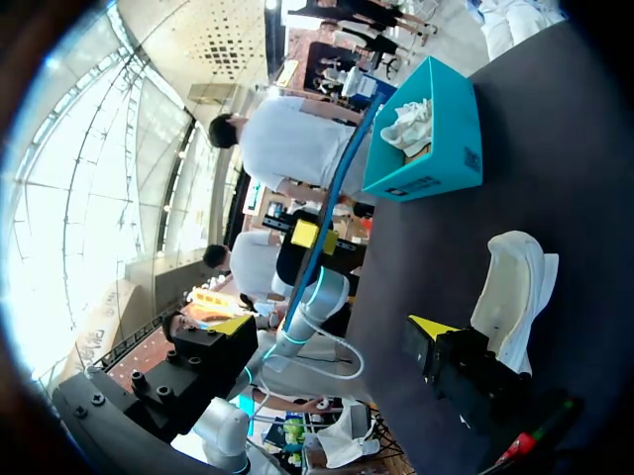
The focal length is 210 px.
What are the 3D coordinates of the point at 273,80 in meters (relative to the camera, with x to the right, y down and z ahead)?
(-1.693, -4.793, 4.581)

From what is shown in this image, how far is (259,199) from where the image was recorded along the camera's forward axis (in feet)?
22.14

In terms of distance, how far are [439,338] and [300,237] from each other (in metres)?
0.17

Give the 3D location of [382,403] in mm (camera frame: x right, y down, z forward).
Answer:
(153, 477, 473)

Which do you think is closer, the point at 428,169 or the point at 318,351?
the point at 428,169

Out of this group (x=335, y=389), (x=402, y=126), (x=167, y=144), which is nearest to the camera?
(x=402, y=126)

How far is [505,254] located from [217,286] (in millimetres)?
7105

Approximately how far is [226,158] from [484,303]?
7.02 metres

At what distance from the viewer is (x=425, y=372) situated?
0.08 metres

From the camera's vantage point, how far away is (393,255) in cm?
65.5

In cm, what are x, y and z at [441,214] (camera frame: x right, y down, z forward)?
(26.6, -7.1, 45.3)

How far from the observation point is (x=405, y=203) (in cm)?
63.5

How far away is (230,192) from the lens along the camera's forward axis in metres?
6.56

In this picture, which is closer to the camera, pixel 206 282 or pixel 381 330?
pixel 381 330

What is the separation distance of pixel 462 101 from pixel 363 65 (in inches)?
189.70

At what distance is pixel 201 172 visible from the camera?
208.35 inches

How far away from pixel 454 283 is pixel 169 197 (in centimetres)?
624.0

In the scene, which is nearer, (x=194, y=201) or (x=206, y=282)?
(x=194, y=201)

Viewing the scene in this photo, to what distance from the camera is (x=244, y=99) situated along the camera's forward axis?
15.411 ft

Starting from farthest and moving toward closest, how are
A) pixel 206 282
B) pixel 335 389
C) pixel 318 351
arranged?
pixel 206 282 > pixel 318 351 > pixel 335 389

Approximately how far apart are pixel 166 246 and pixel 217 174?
276.7 centimetres

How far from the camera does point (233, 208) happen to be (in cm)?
677.2

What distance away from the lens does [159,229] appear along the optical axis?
13.543 ft
